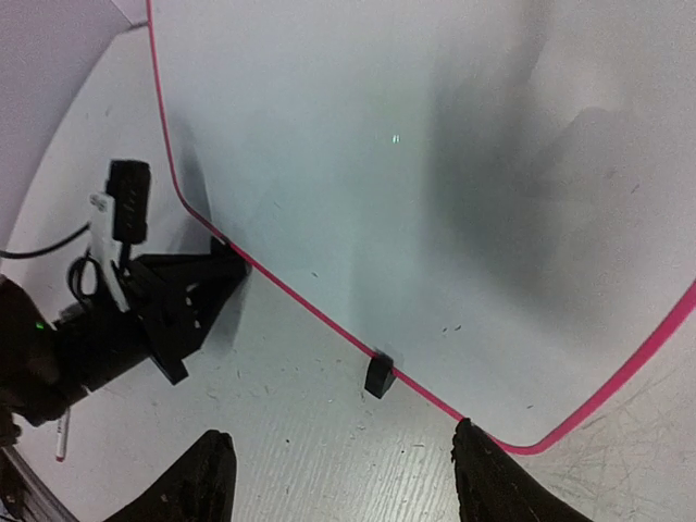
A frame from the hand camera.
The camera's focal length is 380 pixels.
camera-to-pixel x=301, y=144 distance	172 mm
farther from camera (pixel x=22, y=172 vs pixel x=268, y=111)	pixel x=22, y=172
nearest pick (pixel x=392, y=156, pixel x=442, y=40)	pixel x=442, y=40
depth of pixel x=323, y=223	194 mm
pixel x=510, y=73 z distance from camera	93 mm
